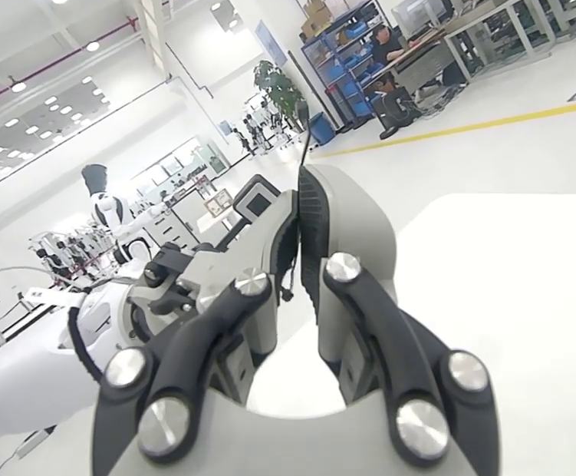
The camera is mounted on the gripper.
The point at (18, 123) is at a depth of 6.35 m.
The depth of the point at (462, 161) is 2.36 m.
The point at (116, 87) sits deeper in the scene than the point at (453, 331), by 6.05 m.
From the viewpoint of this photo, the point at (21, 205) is 6.51 m away.
